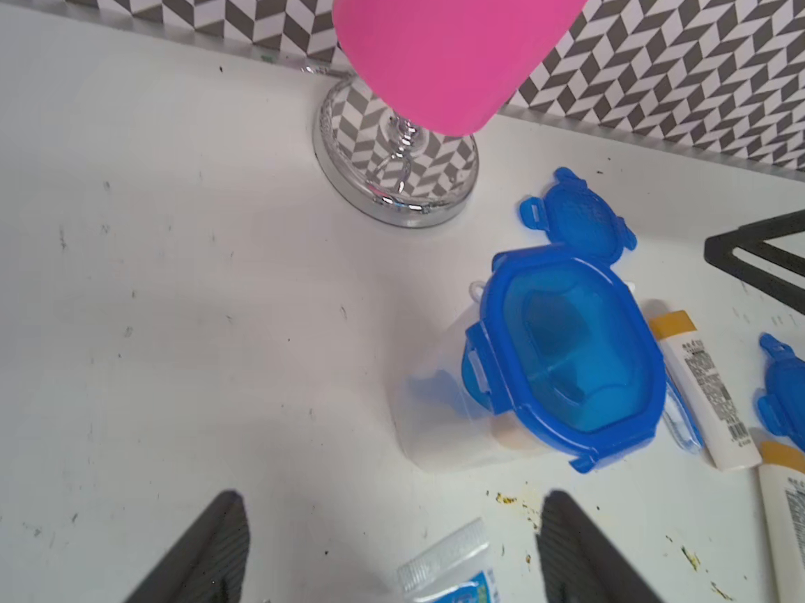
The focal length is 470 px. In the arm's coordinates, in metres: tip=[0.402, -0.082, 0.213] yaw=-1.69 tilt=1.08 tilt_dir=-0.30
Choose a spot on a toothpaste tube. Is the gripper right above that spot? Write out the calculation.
Toothpaste tube: pixel (447, 578)
Where the gripper would land: (257, 544)
Offset right in the picture ≈ 0.109 m
Offset up in the picture ≈ -0.014 m
Picture right, in the arm's axes = (cos(yaw), sin(yaw)) = (cos(-1.69), sin(-1.69)) = (-0.119, -0.993)
Picture up, in the arm's axes = (-sin(yaw), cos(yaw)) = (0.993, -0.119)
Move = offset right · picture right + offset up · picture up = 0.109 · (-0.119, -0.993) + (-0.014) · (0.993, -0.119) = (-0.027, -0.107) m
Goal = tip + move = (0.402, -0.082) + (-0.027, -0.107) = (0.375, -0.189) m
Distance to move = √((-0.027)² + (-0.107)²) = 0.110 m
Lined up (within 0.02 m)? 0.110 ≥ 0.02, so no
